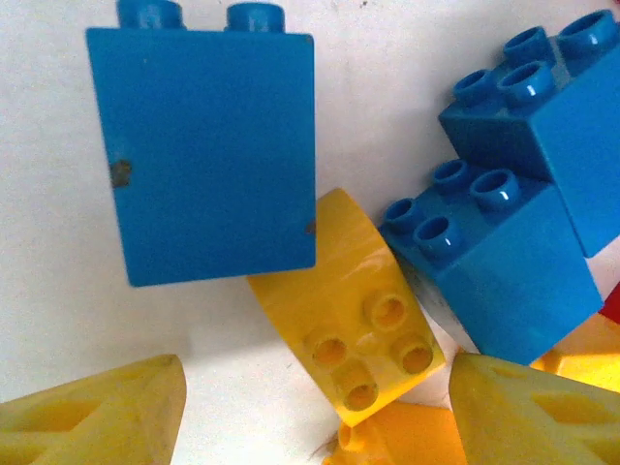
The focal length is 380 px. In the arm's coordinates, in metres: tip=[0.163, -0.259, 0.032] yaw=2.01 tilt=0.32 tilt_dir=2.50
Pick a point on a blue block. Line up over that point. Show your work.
Blue block: pixel (207, 111)
Going straight down, the gripper lands at: (316, 373)
Gap right in the picture ~ -0.021 m
Gap up in the picture ~ 0.062 m
Picture right, in the arm's axes = (cos(yaw), sin(yaw)) = (cos(2.01), sin(2.01)) = (-0.425, 0.905)
Picture up, in the arm's axes = (-sin(yaw), cos(yaw)) = (-0.905, -0.425)
Move = gap right * picture right + gap up * picture up = -0.021 * (-0.425, 0.905) + 0.062 * (-0.905, -0.425) = (-0.047, -0.045) m
Target = tip + move = (0.163, -0.259) + (-0.047, -0.045) = (0.116, -0.304) m
Length of the move = sqrt((-0.047)**2 + (-0.045)**2) = 0.065 m
Lined up already (within 0.02 m)? 0.065 >= 0.02, so no
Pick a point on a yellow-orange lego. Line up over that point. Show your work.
Yellow-orange lego: pixel (347, 315)
Going straight down, the gripper lands at: (316, 373)
Gap right in the picture ~ 0.006 m
Gap up in the picture ~ 0.017 m
Picture right, in the arm's axes = (cos(yaw), sin(yaw)) = (cos(2.01), sin(2.01)) = (-0.425, 0.905)
Picture up, in the arm's axes = (-sin(yaw), cos(yaw)) = (-0.905, -0.425)
Move = gap right * picture right + gap up * picture up = 0.006 * (-0.425, 0.905) + 0.017 * (-0.905, -0.425) = (-0.018, -0.002) m
Target = tip + move = (0.163, -0.259) + (-0.018, -0.002) = (0.145, -0.261) m
Length of the move = sqrt((-0.018)**2 + (-0.002)**2) = 0.018 m
Lined up already (within 0.02 m)? 0.018 < 0.02, so yes
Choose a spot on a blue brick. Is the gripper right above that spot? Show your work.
Blue brick: pixel (487, 232)
Going straight down, the gripper lands at: (316, 373)
Gap right in the picture ~ 0.031 m
Gap up in the picture ~ 0.037 m
Picture right, in the arm's axes = (cos(yaw), sin(yaw)) = (cos(2.01), sin(2.01)) = (-0.425, 0.905)
Picture up, in the arm's axes = (-sin(yaw), cos(yaw)) = (-0.905, -0.425)
Move = gap right * picture right + gap up * picture up = 0.031 * (-0.425, 0.905) + 0.037 * (-0.905, -0.425) = (-0.047, 0.012) m
Target = tip + move = (0.163, -0.259) + (-0.047, 0.012) = (0.116, -0.247) m
Length of the move = sqrt((-0.047)**2 + 0.012**2) = 0.049 m
Lined up (within 0.02 m)? 0.049 >= 0.02, so no
